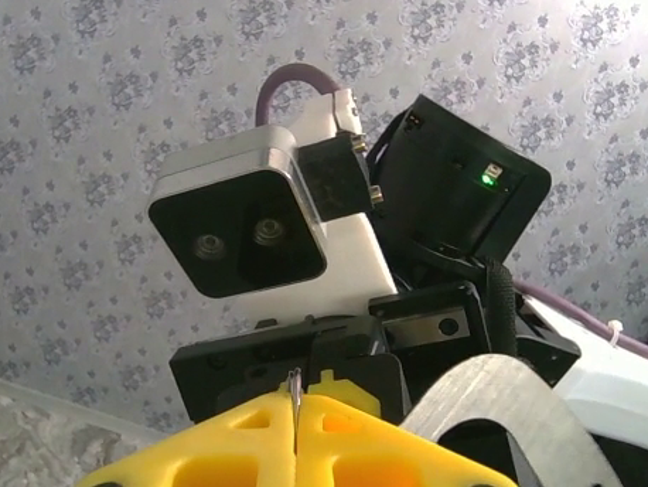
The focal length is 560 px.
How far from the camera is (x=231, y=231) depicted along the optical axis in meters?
0.155

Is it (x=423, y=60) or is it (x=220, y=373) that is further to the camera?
(x=423, y=60)

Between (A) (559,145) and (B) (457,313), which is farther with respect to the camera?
(A) (559,145)

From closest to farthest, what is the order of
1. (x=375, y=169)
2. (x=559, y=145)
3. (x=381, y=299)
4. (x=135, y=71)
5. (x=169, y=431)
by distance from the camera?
(x=381, y=299), (x=375, y=169), (x=135, y=71), (x=559, y=145), (x=169, y=431)

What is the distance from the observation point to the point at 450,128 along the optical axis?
0.226 meters

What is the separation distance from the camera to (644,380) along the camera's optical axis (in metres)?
0.338

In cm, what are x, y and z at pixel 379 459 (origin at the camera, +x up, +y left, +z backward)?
(-2.8, -0.7, -7.3)

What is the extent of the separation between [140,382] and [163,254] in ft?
0.701

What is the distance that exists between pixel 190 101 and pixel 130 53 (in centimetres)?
8.4

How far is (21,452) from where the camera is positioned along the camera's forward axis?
64.7cm

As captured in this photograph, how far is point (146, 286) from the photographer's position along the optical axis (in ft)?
2.391

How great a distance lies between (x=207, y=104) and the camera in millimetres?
631

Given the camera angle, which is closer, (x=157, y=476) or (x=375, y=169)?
(x=157, y=476)

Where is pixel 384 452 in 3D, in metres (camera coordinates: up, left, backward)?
(-0.027, -0.008, -0.073)

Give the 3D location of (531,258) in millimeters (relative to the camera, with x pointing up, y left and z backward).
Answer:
(-18, -263, -726)

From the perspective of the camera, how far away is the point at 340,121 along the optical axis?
16.5 centimetres

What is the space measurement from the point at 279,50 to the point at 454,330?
50.0 cm

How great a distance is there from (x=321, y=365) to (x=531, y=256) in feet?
2.048

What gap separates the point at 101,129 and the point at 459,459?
2.146 ft

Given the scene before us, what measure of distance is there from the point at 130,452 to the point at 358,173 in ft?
2.251

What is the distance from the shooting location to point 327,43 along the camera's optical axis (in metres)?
0.607

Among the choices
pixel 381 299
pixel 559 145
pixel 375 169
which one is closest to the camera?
pixel 381 299

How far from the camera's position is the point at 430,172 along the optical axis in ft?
0.755
